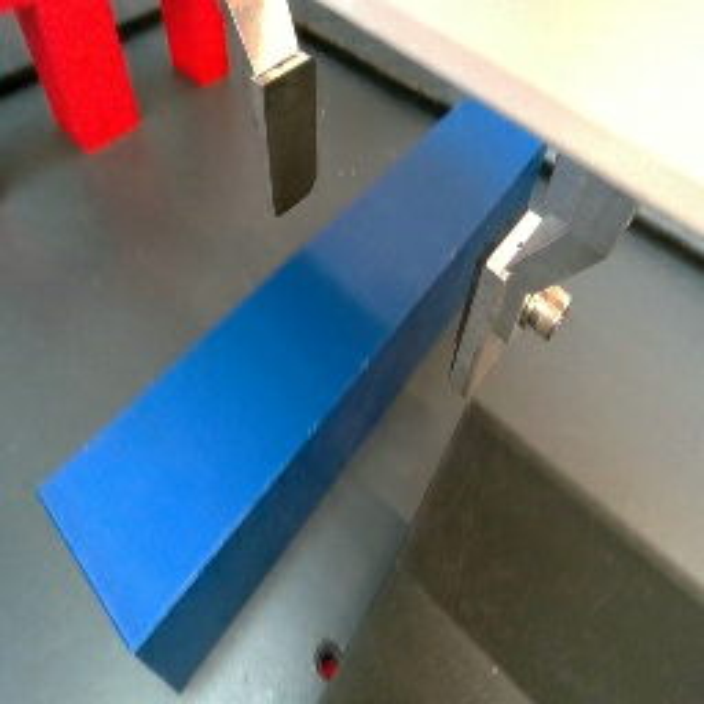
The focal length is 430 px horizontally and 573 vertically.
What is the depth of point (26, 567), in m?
0.120
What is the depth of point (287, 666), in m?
0.113
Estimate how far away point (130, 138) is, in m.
0.222
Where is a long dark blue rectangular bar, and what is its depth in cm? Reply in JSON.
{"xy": [177, 512], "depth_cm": 9.3}
